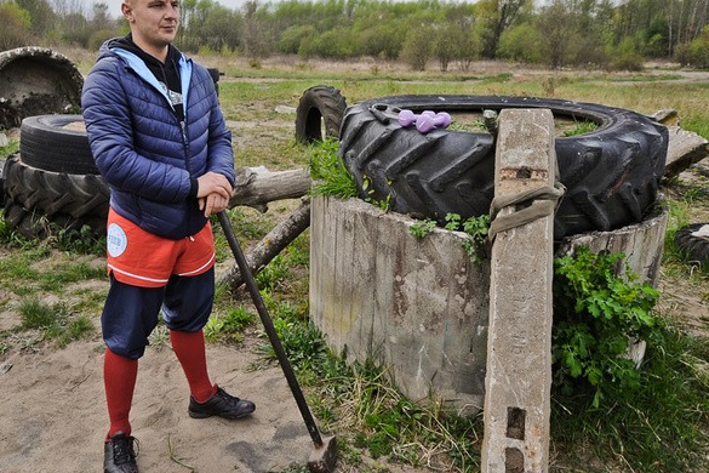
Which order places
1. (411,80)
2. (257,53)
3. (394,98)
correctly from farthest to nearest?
(257,53)
(411,80)
(394,98)

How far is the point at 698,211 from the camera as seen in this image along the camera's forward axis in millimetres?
7348

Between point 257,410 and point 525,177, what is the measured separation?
1.75 m

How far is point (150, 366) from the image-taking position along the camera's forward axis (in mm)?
3406

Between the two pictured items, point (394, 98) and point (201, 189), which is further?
point (394, 98)

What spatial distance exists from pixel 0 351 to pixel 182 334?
1.56 metres

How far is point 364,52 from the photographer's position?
202 feet

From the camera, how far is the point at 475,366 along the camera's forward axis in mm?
2792

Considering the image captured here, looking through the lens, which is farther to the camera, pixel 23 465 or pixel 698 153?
pixel 698 153

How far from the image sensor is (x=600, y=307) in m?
2.55

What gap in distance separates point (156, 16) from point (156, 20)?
0.01 meters

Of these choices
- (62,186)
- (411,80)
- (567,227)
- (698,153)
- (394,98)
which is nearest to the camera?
(567,227)

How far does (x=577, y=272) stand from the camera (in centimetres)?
260

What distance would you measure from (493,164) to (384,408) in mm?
1302

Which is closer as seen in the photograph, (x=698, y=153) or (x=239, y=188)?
(x=239, y=188)

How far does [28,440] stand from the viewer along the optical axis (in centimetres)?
271

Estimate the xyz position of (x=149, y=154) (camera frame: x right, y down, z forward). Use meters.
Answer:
(-0.87, -0.35, 2.41)

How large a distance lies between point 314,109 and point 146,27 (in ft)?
25.1

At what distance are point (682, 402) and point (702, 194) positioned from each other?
19.2 ft

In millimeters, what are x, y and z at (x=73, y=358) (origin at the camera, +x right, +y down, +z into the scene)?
(-1725, 747, 3502)

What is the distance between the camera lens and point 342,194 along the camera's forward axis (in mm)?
3224

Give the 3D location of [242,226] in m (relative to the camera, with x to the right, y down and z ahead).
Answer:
(-1.15, -0.11, 5.98)

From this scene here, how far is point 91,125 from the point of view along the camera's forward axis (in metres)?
2.25
